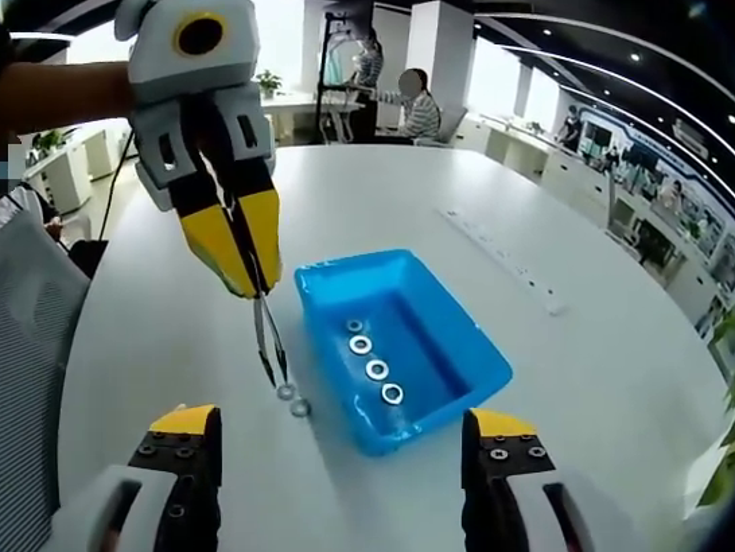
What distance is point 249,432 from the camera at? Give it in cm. 17.3cm from the camera.
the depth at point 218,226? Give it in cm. 11.4cm.
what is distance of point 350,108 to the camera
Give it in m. Around 1.967m.
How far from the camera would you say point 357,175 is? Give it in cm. It's about 59.4cm away.
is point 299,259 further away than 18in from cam No.
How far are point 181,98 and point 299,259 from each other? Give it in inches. It comes to 9.6in.
